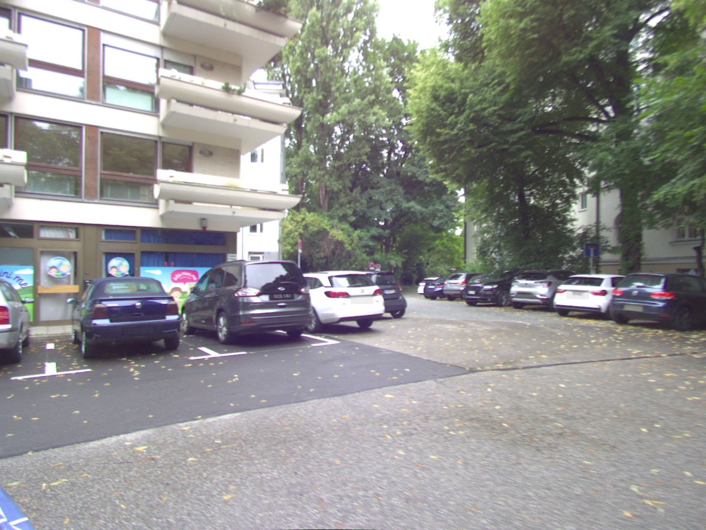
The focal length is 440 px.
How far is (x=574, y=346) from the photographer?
8598 millimetres

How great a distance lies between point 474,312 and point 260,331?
10.1 meters

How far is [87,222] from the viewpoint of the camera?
1208 cm

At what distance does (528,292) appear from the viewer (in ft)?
55.1

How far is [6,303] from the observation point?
21.5 ft

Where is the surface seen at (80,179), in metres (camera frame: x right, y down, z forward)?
(-9.31, -2.82, 14.59)

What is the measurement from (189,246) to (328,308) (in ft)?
20.1

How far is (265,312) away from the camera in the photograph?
8528 millimetres

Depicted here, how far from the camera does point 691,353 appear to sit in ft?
26.9

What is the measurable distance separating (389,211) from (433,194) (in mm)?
11610

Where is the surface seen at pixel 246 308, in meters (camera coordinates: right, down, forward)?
(-2.07, 0.83, 8.46)

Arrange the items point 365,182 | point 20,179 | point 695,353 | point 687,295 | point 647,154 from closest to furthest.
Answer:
point 695,353
point 20,179
point 687,295
point 647,154
point 365,182

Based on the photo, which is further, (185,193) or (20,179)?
(185,193)

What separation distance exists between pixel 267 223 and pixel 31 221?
6.69 metres

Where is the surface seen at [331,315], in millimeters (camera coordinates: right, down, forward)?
(-506, 1128, 10119)

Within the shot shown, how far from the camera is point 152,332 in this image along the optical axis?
7.54m

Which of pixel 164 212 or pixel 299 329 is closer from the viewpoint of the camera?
pixel 299 329

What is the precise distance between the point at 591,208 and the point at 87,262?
2994 centimetres

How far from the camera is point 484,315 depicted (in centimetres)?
1556

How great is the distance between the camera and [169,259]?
1358 cm

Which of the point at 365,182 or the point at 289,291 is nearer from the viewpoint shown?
the point at 289,291

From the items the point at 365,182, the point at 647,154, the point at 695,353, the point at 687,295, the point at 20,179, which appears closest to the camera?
the point at 695,353

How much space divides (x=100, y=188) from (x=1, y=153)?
2691 millimetres
